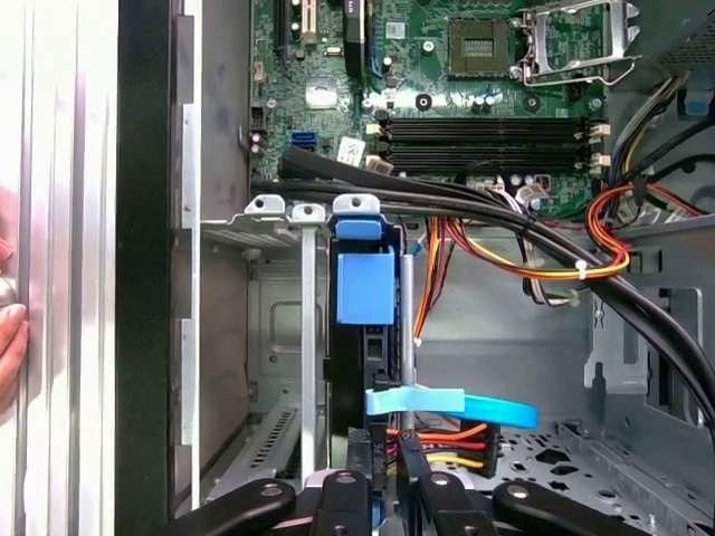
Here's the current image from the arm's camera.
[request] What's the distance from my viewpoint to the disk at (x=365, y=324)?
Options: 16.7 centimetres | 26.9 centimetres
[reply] 16.7 centimetres
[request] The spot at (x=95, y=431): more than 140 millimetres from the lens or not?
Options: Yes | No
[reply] Yes
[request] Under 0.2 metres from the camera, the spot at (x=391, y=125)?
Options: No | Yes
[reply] No
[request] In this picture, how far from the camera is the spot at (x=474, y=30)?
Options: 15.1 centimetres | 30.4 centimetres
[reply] 30.4 centimetres
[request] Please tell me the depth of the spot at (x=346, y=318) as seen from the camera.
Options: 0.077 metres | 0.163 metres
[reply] 0.163 metres
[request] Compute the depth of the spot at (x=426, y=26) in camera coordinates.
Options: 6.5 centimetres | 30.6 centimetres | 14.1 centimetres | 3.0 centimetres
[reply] 30.6 centimetres
